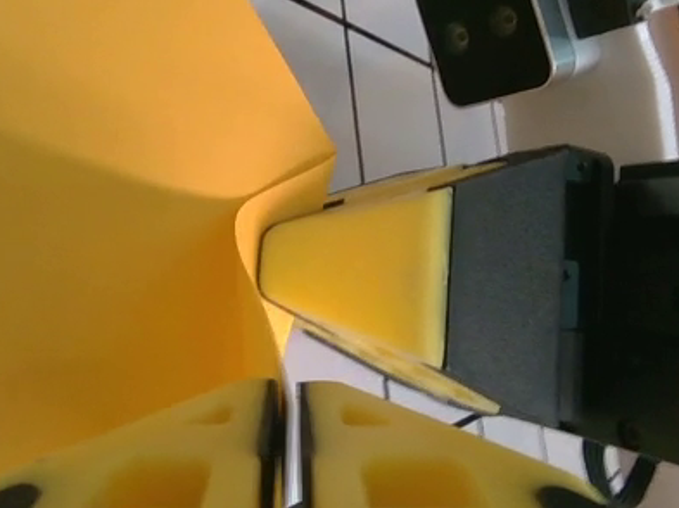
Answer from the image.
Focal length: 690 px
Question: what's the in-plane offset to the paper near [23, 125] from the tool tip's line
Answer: 5.4 centimeters left, then 1.7 centimeters up

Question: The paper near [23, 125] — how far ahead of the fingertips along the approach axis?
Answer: Approx. 6.0 centimeters

